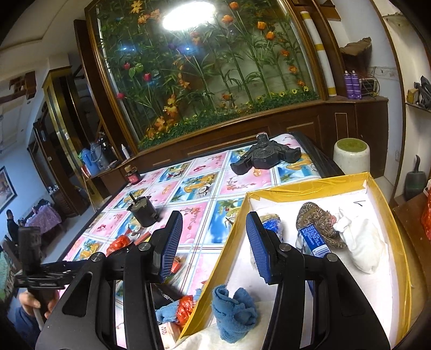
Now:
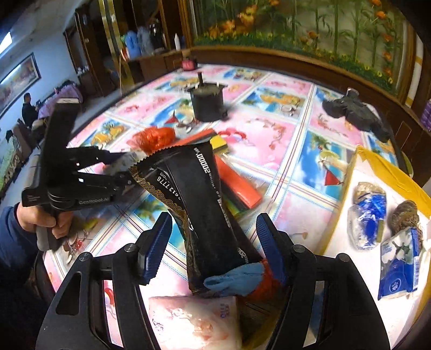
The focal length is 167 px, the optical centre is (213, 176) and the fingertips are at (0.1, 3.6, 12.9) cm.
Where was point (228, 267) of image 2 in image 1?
[160, 305]
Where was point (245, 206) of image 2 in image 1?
[170, 272]
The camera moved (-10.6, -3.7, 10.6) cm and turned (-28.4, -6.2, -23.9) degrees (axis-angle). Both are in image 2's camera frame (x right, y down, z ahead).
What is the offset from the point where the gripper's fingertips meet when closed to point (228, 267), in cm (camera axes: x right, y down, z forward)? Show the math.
In image 1: (160, 305)
Lens distortion: too large to triangulate
Estimated depth ≈ 11.7 cm
Right of the camera ≈ 1.2 cm
Down from the camera ≈ 7.2 cm
From the fingertips = (right, down, depth) − fingertips = (1.2, 7.2, 11.7) − (0.1, 3.6, 12.9) = (1.1, 3.6, -1.2) cm
Between the fingers? no
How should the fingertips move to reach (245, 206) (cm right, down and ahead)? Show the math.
In image 1: (170, 272)
Lens distortion: too large to triangulate
Estimated depth ≈ 16.7 cm
Right of the camera ≈ 3.3 cm
Down from the camera ≈ 3.2 cm
From the fingertips = (right, down, depth) − fingertips = (3.3, 3.2, 16.7) − (0.1, 3.6, 12.9) = (3.2, -0.4, 3.8) cm
Between the fingers? no
